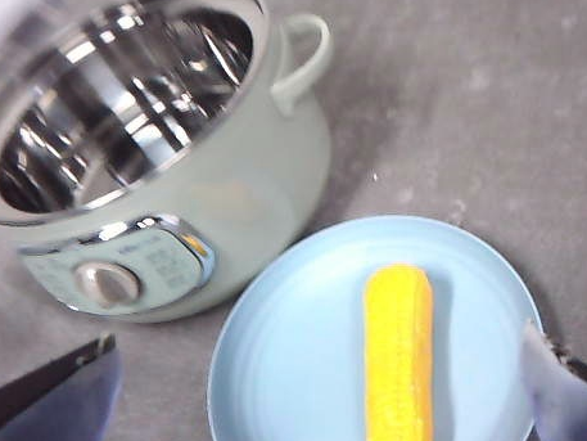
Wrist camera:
**Question:** To reach the light-blue plate at (287, 426), which way would the corn need to slide across the image, right or left?
**Answer:** left

**Question:** In the camera frame, which vertical direction should the end effector take to move away from the light-blue plate at (287, 426): up or down?
**Answer:** up

**Question:** To get to the corn, what vertical direction in the photo does the light-blue plate at (287, 426) need to move in?
**Answer:** up

